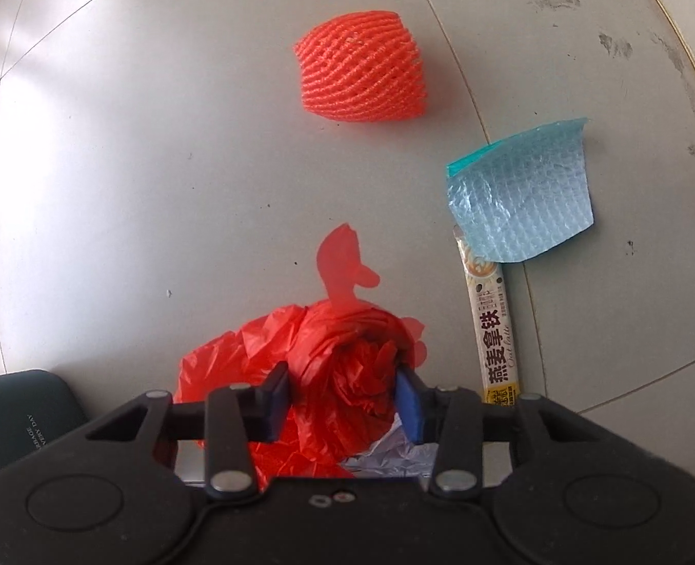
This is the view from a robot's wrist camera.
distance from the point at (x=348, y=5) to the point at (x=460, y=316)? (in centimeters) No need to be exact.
The distance is about 28 cm.

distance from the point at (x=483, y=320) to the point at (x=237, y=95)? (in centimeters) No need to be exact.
The distance is about 27 cm.

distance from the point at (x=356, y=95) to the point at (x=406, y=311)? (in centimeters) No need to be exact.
The distance is about 15 cm.

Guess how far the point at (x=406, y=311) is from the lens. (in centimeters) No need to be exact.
Estimated at 27 cm.

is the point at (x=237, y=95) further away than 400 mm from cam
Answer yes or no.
No

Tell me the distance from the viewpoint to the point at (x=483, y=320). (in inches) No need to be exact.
Maybe 10 in.

